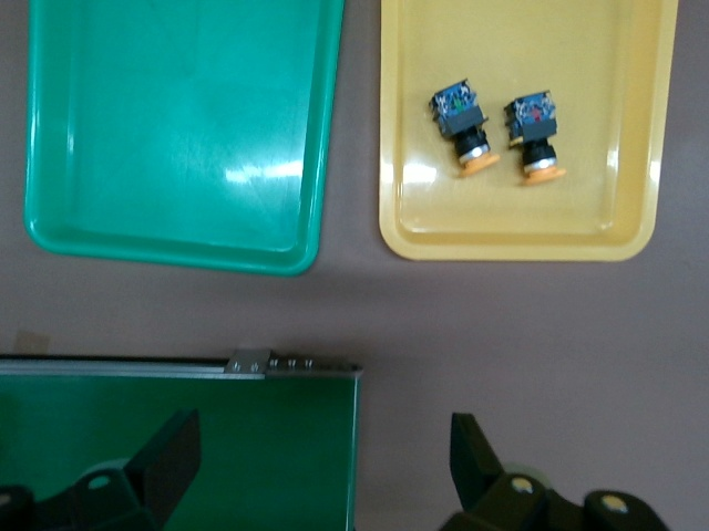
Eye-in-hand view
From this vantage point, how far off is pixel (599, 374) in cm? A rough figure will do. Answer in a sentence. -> Pixel (599, 374) sits about 45 cm away.
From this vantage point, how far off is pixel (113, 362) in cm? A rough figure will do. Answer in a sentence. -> Pixel (113, 362) sits about 37 cm away.
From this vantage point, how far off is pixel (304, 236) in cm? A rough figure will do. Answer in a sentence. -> Pixel (304, 236) sits about 39 cm away.
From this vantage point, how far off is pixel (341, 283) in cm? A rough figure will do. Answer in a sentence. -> Pixel (341, 283) sits about 41 cm away.
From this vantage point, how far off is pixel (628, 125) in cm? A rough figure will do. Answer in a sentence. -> Pixel (628, 125) sits about 41 cm away.
